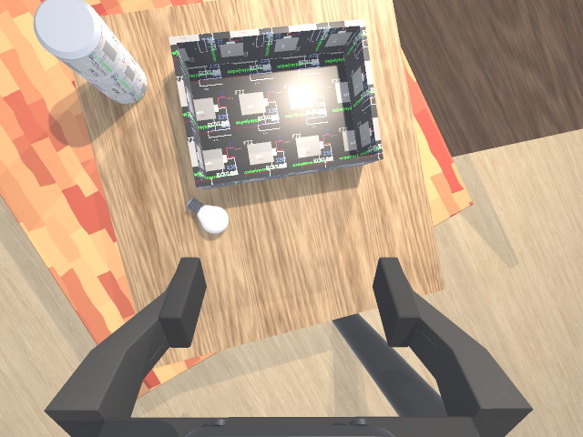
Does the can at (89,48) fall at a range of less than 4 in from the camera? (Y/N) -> N
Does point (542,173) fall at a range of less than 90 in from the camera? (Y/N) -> Y
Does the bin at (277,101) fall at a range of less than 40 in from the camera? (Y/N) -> Y
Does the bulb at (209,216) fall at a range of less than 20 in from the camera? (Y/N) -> Y
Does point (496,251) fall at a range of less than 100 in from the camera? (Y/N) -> Y
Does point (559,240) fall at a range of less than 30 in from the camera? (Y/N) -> N
